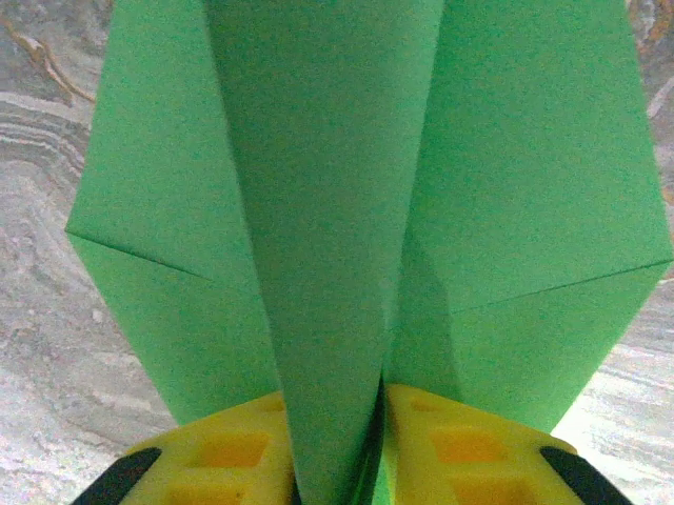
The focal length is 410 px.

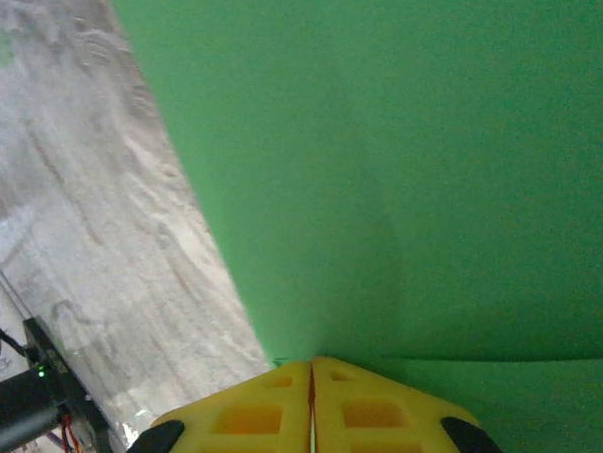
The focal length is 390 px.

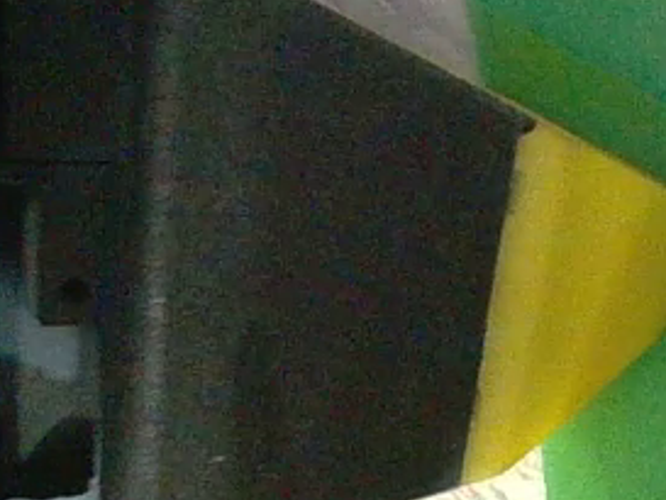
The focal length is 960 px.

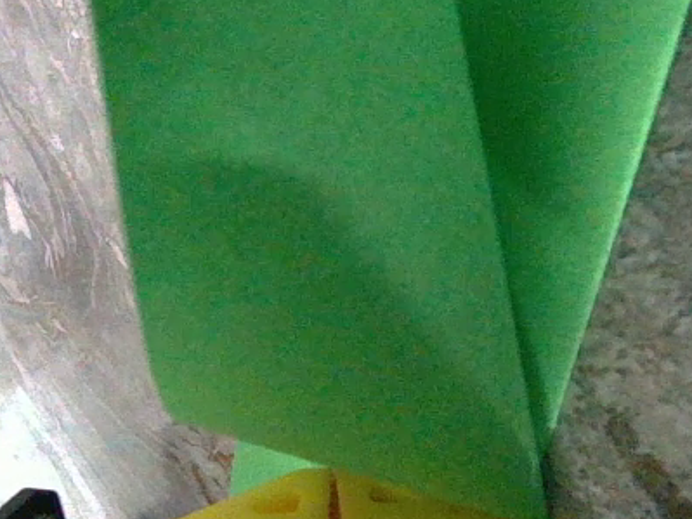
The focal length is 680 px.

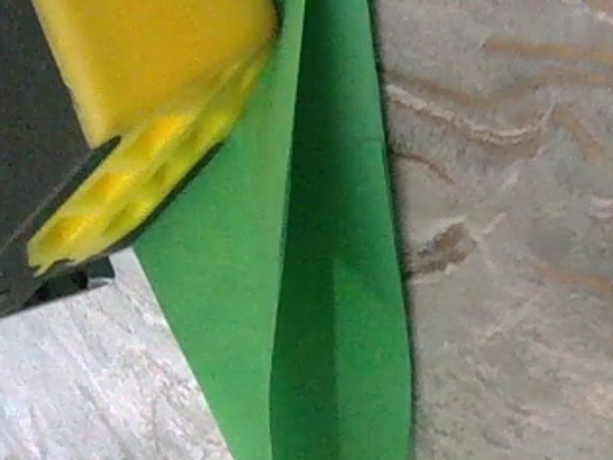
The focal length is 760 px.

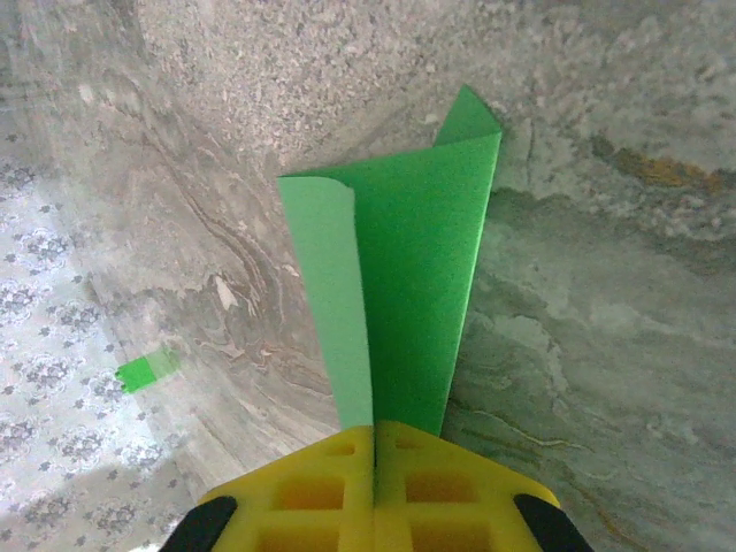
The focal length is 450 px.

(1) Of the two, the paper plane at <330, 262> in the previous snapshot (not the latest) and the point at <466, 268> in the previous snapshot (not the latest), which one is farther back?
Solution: Probably the paper plane at <330, 262> in the previous snapshot (not the latest).
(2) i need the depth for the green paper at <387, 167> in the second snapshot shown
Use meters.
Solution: Close to 0.08 meters.
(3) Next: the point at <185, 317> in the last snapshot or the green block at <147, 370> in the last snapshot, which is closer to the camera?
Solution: The point at <185, 317> in the last snapshot sits closer.
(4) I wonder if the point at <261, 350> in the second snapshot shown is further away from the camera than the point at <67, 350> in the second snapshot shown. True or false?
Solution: False.
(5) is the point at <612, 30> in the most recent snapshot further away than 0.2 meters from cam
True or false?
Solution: False.
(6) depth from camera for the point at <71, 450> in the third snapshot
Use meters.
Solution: Looks like 0.10 meters.
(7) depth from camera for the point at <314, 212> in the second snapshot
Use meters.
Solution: Roughly 0.09 meters.
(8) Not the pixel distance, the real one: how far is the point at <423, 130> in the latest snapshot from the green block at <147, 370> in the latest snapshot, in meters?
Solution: 0.51 meters
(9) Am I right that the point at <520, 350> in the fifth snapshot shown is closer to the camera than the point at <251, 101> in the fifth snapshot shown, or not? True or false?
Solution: True.
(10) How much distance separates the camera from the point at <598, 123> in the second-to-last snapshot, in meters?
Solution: 0.10 meters or so.
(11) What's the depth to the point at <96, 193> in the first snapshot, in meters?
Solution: The depth is 0.08 meters.
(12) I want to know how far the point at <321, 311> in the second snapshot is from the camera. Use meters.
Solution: Approximately 0.10 meters.
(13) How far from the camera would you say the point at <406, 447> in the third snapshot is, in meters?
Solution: It's about 0.09 meters away.
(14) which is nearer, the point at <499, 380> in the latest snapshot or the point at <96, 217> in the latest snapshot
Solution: The closer one is the point at <499, 380> in the latest snapshot.
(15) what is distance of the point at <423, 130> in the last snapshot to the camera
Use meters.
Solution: Maybe 0.09 meters.
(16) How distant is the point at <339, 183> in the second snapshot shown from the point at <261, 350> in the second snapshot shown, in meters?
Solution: About 0.07 meters apart.
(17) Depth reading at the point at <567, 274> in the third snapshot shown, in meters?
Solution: 0.09 meters, roughly.
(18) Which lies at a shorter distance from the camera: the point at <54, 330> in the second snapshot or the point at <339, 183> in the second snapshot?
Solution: the point at <339, 183> in the second snapshot
